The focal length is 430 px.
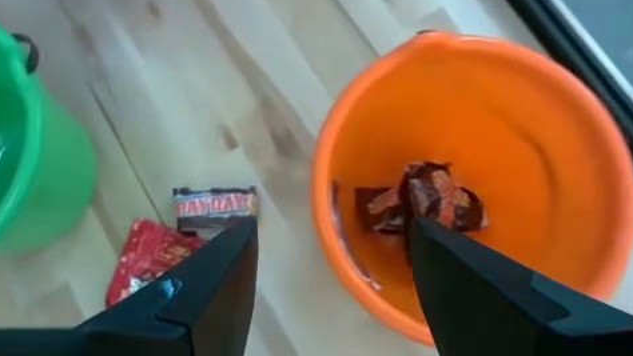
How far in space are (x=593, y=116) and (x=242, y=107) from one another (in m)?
0.255

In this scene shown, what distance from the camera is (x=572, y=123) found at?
0.808 feet

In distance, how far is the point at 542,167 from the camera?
28.1cm

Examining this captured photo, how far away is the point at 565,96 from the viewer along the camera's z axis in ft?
0.787

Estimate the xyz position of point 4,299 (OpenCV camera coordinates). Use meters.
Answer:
(-0.251, 0.098, 0.343)

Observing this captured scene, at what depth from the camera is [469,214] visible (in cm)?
33.4

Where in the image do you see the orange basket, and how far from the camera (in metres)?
[481,170], 0.329 metres

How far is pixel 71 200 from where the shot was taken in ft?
1.033

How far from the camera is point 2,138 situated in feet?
1.158

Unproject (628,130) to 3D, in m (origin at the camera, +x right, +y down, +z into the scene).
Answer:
(0.253, -0.039, 0.356)

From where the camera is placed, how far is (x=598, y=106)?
233 millimetres

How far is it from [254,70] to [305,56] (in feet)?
0.151

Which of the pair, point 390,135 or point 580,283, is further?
point 390,135

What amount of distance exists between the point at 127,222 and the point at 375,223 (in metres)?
0.202

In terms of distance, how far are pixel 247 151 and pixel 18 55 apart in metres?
0.176

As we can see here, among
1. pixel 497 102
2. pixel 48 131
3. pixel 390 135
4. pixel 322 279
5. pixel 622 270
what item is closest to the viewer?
pixel 622 270

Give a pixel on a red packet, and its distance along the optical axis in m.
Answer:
(146,256), 0.345 m

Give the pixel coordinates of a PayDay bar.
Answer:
[213,207]

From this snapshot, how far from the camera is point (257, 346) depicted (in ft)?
1.110
